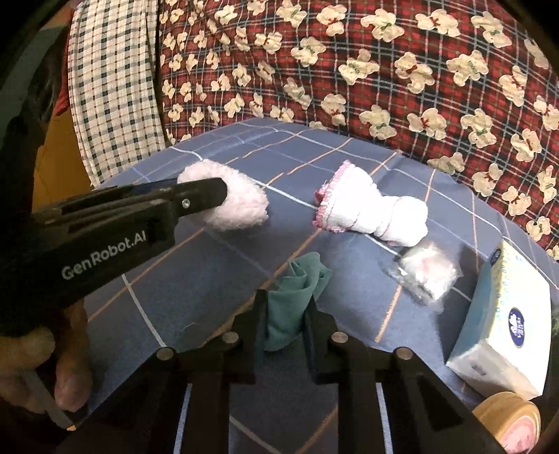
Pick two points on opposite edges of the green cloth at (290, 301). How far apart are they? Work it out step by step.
Physical span ≈ 2.0 cm
Edges: (271, 290), (305, 309)
Apparent span = √((305 − 271)² + (309 − 290)²) = 39 px
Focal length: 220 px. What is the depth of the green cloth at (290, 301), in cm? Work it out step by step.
Depth = focal length × physical span / apparent span = 220 × 2.0 / 39 = 11.3 cm
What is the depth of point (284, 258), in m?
0.174
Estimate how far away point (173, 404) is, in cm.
5.0
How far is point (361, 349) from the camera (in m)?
0.070
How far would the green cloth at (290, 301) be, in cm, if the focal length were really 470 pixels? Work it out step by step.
Depth = focal length × physical span / apparent span = 470 × 2.0 / 39 = 24.1 cm
